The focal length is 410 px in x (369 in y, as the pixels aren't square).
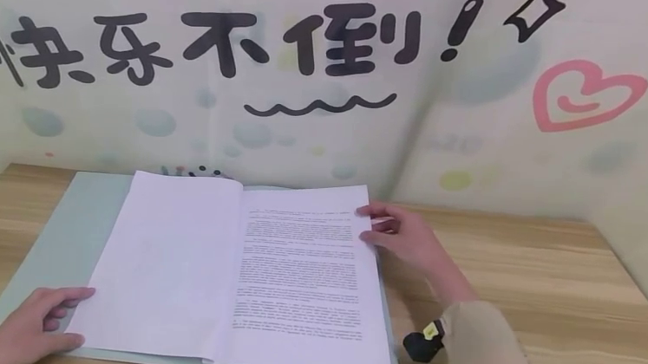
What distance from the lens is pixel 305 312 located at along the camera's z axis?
1.762ft

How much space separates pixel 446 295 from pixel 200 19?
46.7 centimetres

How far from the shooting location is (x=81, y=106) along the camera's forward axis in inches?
21.73

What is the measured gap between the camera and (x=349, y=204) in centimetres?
66.5

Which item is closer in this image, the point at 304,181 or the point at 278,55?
the point at 278,55

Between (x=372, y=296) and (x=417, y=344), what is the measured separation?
77 millimetres

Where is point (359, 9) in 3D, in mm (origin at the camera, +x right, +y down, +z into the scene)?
(40, -213, 461)

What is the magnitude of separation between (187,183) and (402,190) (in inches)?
14.03

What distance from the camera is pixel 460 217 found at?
75.0cm

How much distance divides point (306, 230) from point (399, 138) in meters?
0.20

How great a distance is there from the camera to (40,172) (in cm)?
67.1

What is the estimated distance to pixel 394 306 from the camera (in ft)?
1.99

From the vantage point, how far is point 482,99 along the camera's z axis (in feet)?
1.99

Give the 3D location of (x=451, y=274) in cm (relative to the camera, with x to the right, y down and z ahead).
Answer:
(14.6, 11.8, 54.1)

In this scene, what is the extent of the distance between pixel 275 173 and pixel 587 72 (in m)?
0.44

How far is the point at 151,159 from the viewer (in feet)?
2.16

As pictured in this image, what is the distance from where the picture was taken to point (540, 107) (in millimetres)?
612

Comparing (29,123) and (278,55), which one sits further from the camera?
(29,123)

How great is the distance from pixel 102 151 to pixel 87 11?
275 millimetres

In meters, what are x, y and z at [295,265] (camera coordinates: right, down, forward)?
(-0.041, 0.126, 0.585)

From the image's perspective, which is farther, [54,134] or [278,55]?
[54,134]
